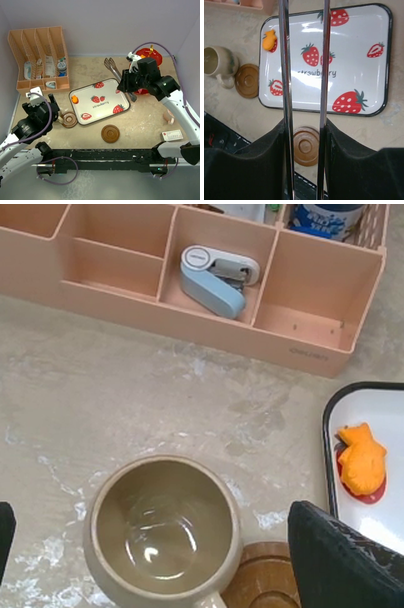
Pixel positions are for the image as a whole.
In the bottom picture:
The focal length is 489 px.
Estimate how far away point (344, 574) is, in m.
0.10
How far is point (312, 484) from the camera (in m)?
0.39
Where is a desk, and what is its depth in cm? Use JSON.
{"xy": [20, 414], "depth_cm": 39.9}
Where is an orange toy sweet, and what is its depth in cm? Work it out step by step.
Pixel: (361, 463)
Edge pixels: (338, 459), (385, 459)
Size in pixels = 385 − 338 = 47 px
Actual size ≈ 3.7 cm
Distance = focal length × actual size ÷ size in pixels = 489 × 3.7 ÷ 47 = 38.5 cm
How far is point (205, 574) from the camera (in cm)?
31.1
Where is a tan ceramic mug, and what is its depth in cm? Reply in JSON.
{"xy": [162, 540], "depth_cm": 35.4}
